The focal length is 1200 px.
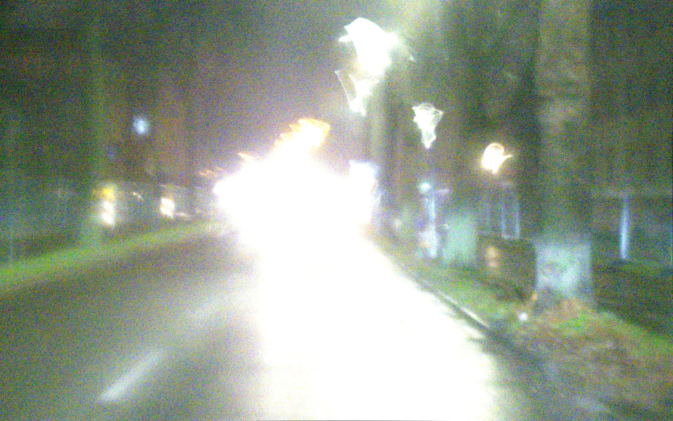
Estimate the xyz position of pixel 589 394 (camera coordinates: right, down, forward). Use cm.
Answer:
(197, 145, 928)

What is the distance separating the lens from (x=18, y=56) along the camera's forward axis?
61.2 feet

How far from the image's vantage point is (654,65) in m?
55.8

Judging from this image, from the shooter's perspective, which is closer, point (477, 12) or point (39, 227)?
point (477, 12)

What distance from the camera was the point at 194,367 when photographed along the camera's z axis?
1026 centimetres

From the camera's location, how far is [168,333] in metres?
12.6

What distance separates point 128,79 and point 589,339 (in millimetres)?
20362

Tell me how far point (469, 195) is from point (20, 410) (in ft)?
52.1

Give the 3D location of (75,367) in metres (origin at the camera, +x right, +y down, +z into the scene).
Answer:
(-2.26, 1.40, 10.49)

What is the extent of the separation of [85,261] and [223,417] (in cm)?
1813

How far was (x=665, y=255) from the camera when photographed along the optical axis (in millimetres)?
23144

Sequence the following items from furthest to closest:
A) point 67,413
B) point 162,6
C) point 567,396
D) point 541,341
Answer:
1. point 162,6
2. point 541,341
3. point 567,396
4. point 67,413

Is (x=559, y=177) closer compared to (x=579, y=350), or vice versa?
(x=579, y=350)

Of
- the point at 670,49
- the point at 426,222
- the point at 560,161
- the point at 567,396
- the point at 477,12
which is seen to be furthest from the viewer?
the point at 670,49

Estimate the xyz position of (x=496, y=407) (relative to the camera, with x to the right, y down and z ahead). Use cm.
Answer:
(117, 144, 865)

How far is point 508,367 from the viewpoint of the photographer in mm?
10892

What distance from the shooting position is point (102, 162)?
29.7 m

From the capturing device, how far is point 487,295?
17.0m

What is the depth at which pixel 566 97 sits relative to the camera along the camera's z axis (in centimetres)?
1343

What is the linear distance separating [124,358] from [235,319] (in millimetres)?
3794

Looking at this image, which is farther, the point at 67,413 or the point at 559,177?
the point at 559,177

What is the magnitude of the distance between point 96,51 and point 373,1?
1905cm

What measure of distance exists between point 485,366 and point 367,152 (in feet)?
219
